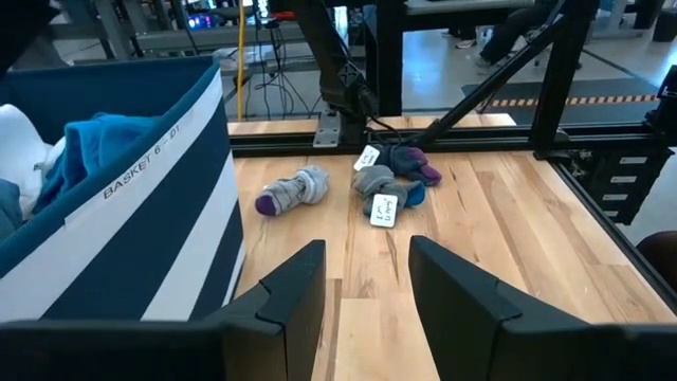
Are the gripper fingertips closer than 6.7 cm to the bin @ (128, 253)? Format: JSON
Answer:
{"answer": false}
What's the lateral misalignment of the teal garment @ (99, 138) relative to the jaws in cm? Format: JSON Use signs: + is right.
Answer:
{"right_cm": -21.5}
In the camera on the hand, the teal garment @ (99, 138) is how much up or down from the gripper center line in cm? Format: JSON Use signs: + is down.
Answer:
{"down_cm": -0.2}
